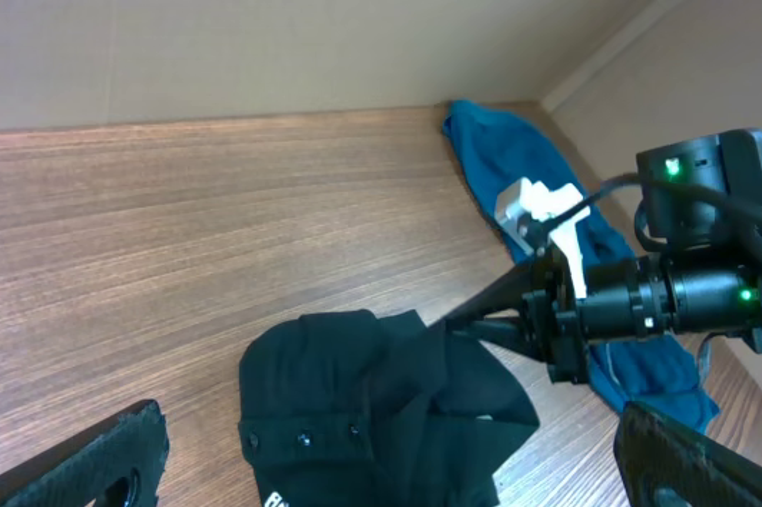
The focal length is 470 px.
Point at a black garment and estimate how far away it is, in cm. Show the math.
Pixel: (388, 416)
Edges: (242, 413), (533, 411)
Size in the image = sqrt((533 - 242)^2 + (413 - 411)^2) = 291 px
True size: about 23.2 cm
Depth = focal length * true size / size in the image = 470 * 23.2 / 291 = 37.5 cm
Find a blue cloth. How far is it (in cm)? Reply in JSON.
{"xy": [640, 371], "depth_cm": 58.7}
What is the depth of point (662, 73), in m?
0.779
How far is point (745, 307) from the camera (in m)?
0.269
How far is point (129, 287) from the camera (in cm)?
37.2
